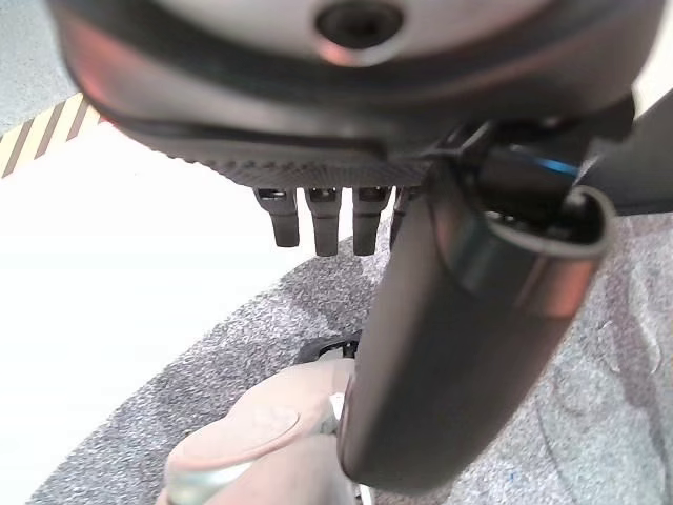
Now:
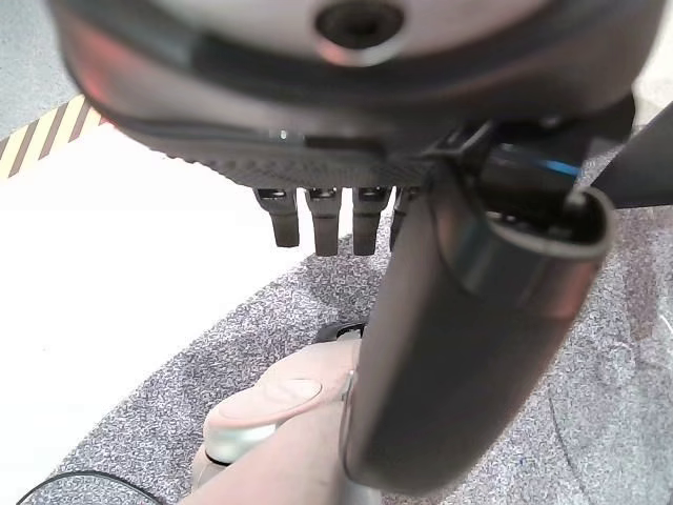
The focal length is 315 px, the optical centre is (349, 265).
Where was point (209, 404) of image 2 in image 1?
[186, 432]
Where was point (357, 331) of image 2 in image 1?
[339, 350]
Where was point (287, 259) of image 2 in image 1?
[267, 276]
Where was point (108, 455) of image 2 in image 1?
[79, 489]
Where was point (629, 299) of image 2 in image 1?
[610, 306]
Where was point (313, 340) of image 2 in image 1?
[295, 359]
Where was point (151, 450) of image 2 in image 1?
[125, 483]
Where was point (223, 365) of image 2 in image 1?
[200, 390]
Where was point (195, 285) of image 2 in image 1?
[169, 306]
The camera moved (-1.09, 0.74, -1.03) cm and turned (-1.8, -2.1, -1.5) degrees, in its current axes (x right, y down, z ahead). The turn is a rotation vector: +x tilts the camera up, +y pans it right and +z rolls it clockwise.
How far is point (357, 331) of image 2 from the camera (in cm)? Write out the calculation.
Same point in image 1: (339, 350)
Lens distortion: small
Without the rotation = (339, 350) rotated by (1.8, 2.1, 1.5) degrees = (349, 339)
Shift in x = 349 - 357 = -8 px, too small to triangulate
Depth ~ 46.1 cm
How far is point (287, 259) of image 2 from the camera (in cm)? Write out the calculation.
Same point in image 1: (267, 276)
Lens distortion: small
Without the rotation = (267, 276) rotated by (1.8, 2.1, 1.5) degrees = (279, 264)
Shift in x = 279 - 287 = -8 px, too small to triangulate
Depth ~ 51.0 cm
